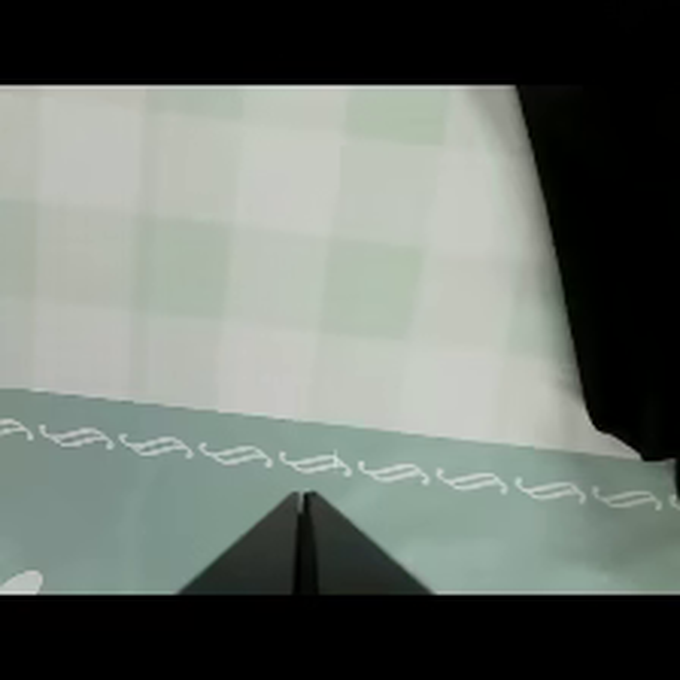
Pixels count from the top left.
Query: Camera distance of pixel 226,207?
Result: ~28.7 cm
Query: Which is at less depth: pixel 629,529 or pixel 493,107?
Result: pixel 493,107
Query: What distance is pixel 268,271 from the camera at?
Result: ~29.3 cm
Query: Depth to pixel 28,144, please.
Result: ~28.1 cm
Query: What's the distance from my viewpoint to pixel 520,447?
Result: ~31.1 cm
